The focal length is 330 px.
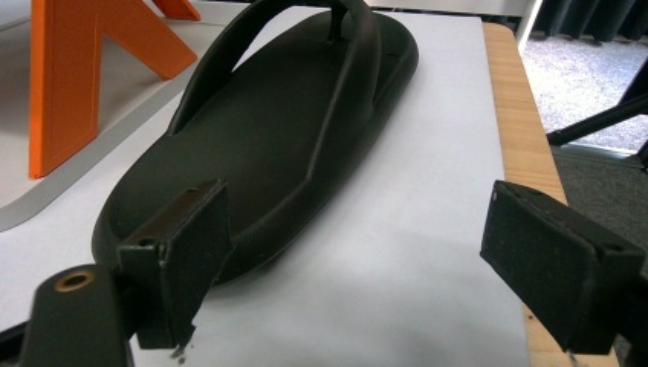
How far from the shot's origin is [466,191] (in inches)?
6.80

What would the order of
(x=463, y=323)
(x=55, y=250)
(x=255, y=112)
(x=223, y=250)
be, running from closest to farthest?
(x=223, y=250) → (x=463, y=323) → (x=55, y=250) → (x=255, y=112)

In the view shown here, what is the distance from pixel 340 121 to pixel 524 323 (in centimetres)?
11.3

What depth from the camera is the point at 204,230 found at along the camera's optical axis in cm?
7.8

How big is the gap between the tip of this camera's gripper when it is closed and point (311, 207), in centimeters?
3.4

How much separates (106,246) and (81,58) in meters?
0.119

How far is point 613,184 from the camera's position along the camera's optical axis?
99.9cm

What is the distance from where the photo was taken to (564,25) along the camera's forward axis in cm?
163.7

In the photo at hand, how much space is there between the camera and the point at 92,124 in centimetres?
18.5

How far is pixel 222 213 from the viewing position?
0.089m

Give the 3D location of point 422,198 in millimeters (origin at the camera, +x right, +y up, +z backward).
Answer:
(51, -8, -170)

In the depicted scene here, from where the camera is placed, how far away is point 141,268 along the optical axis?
0.205 feet

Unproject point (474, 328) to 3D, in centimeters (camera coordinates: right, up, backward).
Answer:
(5.6, -5.4, -12.2)

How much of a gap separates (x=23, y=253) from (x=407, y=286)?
0.556ft

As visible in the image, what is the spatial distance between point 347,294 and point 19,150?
7.96 inches

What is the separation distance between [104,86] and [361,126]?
0.644 feet

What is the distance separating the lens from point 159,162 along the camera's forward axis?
159 mm

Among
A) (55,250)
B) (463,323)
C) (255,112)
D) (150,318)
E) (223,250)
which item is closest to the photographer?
(150,318)

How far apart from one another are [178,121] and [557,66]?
1825 mm

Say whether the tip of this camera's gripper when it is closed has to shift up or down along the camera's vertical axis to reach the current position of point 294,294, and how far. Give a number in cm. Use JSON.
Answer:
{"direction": "down", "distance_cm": 3.8}

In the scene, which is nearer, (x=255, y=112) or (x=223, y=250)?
(x=223, y=250)

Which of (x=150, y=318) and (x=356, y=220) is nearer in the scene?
(x=150, y=318)

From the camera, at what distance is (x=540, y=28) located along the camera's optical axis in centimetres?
165.9

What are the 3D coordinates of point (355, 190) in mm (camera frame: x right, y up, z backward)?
(17, -4, -174)

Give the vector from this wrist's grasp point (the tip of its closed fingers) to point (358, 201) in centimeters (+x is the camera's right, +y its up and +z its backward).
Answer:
(0.9, -0.3, -5.6)

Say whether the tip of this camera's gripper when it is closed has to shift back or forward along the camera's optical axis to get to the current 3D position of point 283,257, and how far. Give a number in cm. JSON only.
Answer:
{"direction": "forward", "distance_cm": 3.2}
